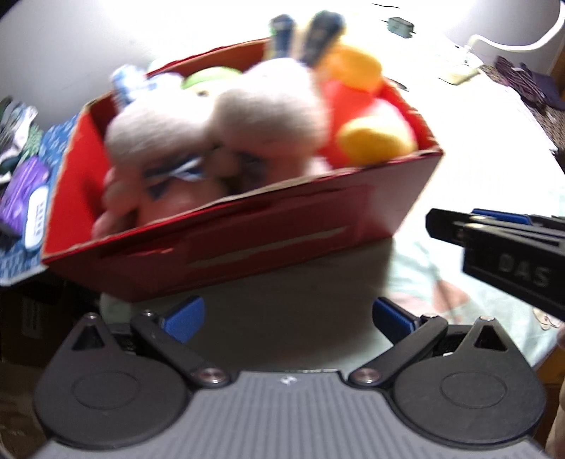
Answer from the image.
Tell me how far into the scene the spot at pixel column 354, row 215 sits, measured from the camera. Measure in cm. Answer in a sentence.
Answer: Along the camera's viewing axis, the spot at pixel column 354, row 215 is 18.9 cm out.
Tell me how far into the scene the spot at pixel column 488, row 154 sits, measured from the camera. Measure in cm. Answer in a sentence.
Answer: Along the camera's viewing axis, the spot at pixel column 488, row 154 is 30.0 cm out.
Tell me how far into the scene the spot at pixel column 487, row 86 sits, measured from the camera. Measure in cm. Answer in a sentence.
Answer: Along the camera's viewing axis, the spot at pixel column 487, row 86 is 38.1 cm out.
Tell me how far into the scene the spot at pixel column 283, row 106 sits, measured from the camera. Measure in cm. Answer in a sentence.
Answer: Along the camera's viewing axis, the spot at pixel column 283, row 106 is 12.9 cm out.
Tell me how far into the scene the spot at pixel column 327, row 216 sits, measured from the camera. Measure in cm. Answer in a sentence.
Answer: Along the camera's viewing axis, the spot at pixel column 327, row 216 is 17.7 cm out.
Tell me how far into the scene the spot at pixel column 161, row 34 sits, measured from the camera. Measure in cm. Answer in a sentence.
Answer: Along the camera's viewing axis, the spot at pixel column 161, row 34 is 43.1 cm out.
